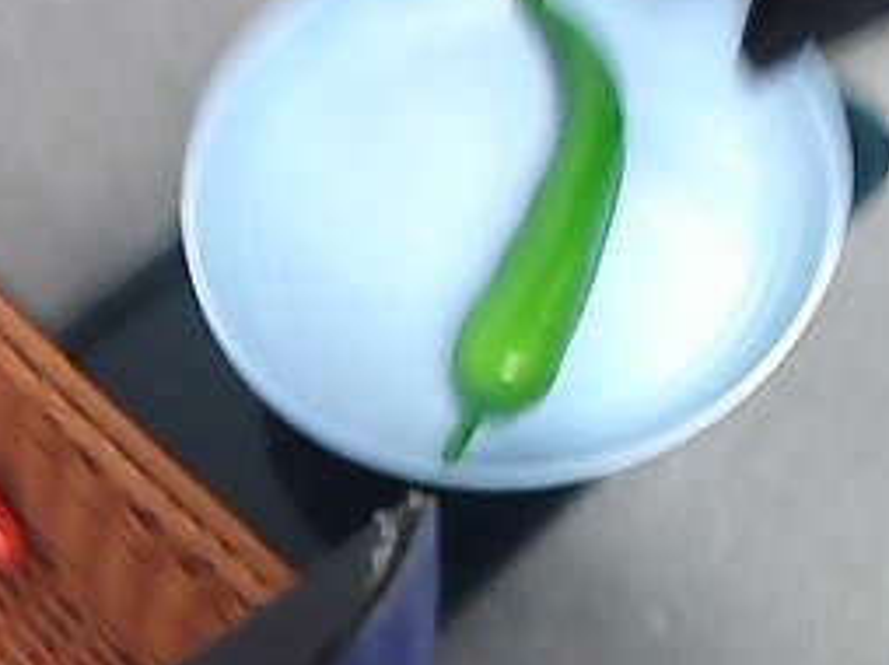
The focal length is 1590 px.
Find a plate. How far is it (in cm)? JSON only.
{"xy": [344, 330], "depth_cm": 48.3}
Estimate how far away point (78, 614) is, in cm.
45.2
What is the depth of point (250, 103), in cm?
51.0
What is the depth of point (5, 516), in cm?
45.5
